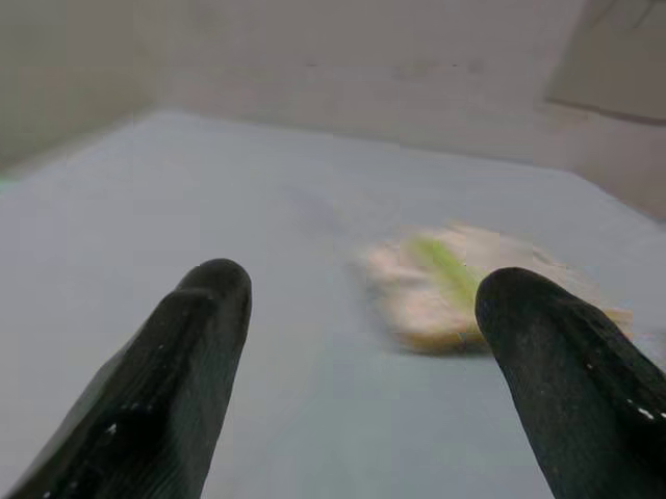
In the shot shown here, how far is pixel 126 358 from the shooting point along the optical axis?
62 millimetres

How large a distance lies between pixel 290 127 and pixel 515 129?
0.471m

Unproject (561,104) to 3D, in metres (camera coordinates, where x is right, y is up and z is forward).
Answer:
(0.462, 0.304, 0.865)

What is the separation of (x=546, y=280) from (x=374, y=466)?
0.132 metres

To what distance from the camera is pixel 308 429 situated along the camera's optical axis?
0.639 ft

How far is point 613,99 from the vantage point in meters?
0.864

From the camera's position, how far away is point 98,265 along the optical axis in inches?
11.35

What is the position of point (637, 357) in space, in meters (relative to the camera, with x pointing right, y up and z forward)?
(0.046, -0.016, 0.065)

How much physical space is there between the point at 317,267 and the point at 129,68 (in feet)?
2.390

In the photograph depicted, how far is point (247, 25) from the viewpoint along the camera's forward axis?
795mm

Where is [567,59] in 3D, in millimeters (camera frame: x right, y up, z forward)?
(457, 382, 832)

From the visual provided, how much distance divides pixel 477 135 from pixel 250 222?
0.655 meters

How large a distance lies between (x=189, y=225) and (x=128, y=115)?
24.19 inches

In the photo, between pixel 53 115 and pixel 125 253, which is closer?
pixel 125 253

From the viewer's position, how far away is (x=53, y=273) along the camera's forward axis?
0.888 feet

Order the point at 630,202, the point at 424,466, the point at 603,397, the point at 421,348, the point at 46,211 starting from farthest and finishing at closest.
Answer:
the point at 630,202 → the point at 46,211 → the point at 421,348 → the point at 424,466 → the point at 603,397

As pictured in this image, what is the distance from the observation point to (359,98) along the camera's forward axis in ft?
2.761

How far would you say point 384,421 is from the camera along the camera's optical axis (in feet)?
0.680

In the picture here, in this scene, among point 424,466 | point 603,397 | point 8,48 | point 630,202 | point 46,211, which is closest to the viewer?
point 603,397

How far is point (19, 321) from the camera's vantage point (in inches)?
8.93

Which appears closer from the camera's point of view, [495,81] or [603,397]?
[603,397]

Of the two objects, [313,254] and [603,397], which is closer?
[603,397]

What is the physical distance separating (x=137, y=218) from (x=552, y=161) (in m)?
0.868
